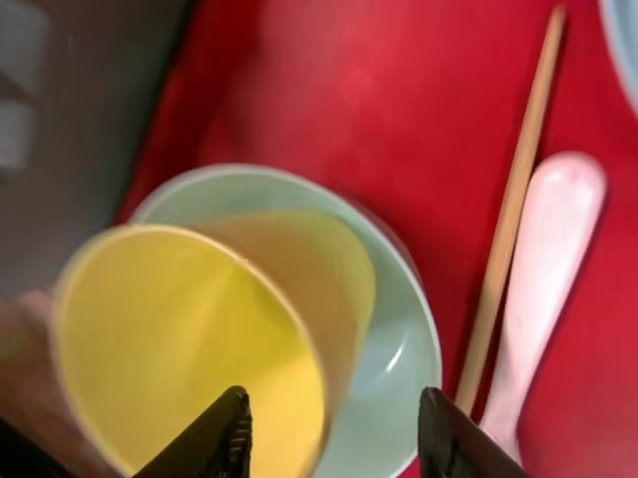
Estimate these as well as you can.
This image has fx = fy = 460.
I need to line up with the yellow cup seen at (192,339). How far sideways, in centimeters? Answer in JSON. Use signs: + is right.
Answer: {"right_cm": -5}
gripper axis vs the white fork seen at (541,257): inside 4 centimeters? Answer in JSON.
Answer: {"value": false}
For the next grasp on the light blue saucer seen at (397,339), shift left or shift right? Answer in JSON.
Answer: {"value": "right"}
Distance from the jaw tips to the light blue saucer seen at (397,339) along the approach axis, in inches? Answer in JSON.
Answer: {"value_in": 3}
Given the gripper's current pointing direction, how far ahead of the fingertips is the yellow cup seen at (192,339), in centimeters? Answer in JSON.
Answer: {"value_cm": 5}
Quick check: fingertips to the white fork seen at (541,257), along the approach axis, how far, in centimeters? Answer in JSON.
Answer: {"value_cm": 6}
